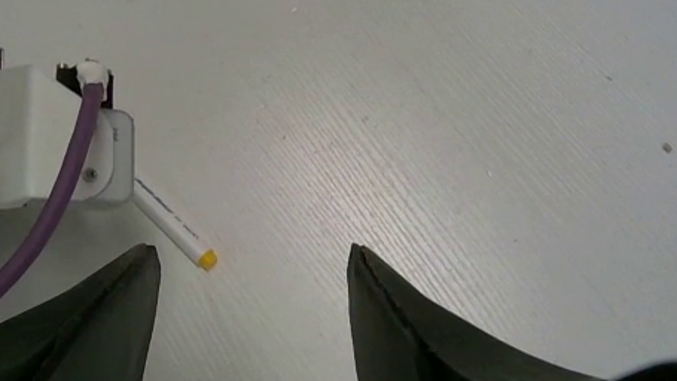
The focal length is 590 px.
Test item: indicate whether the white stick is located left or right of the gripper.
left
how much further does the gripper need to advance to be level with the white stick
Answer in millimeters. Just the number.
142
